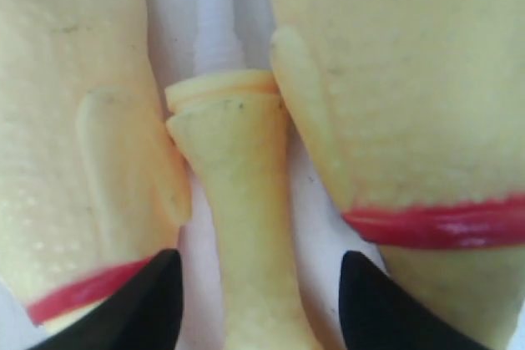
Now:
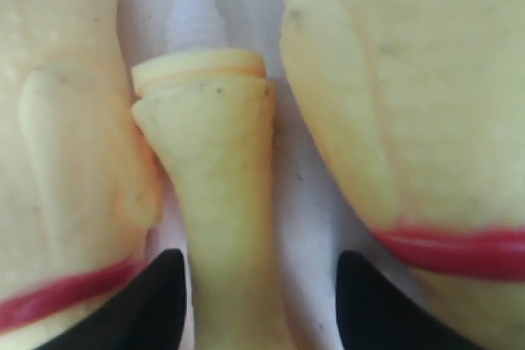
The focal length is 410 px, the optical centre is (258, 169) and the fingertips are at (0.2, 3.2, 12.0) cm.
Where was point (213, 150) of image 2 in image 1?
[235, 157]
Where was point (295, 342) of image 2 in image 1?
[310, 323]
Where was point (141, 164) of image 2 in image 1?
[174, 169]
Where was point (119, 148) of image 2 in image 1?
[156, 156]
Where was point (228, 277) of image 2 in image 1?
[251, 266]
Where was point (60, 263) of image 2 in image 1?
[112, 254]
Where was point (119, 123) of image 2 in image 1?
[155, 135]
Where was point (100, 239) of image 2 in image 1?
[144, 233]
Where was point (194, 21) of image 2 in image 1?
[217, 45]
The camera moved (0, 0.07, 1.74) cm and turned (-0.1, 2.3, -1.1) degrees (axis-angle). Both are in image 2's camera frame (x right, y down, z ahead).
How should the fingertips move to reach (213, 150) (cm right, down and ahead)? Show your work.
Match in image 1: (235, 157)
Lens distortion: small
Corrected for the turn = (235, 157) rotated by (0.1, -2.3, 1.1) degrees = (219, 156)
Parallax in x = 219 - 213 = 6 px, too small to triangulate
Estimated depth ≈ 10.6 cm
Right of the camera = (x - centre x) · depth / focal length = (213 - 258) · 10.6 / 410 = -1.2 cm
Down from the camera = (y - centre y) · depth / focal length = (150 - 169) · 10.6 / 410 = -0.5 cm
From the fingertips = (right, down, depth) - fingertips = (-1.2, -0.5, 10.6) - (0.2, 3.2, 12.0) = (-1.4, -3.7, -1.4) cm
Between the fingers? no
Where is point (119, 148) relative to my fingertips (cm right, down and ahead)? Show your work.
Match in image 1: (156, 156)
Lens distortion: small, but the point shifts too little to triangulate reliably
Estimated depth ≈ 11.4 cm
Right of the camera = (x - centre x) · depth / focal length = (119 - 258) · 11.4 / 410 = -3.9 cm
Down from the camera = (y - centre y) · depth / focal length = (148 - 169) · 11.4 / 410 = -0.6 cm
From the fingertips = (right, down, depth) - fingertips = (-3.9, -0.6, 11.4) - (0.2, 3.2, 12.0) = (-4.1, -3.8, -0.6) cm
Between the fingers? no
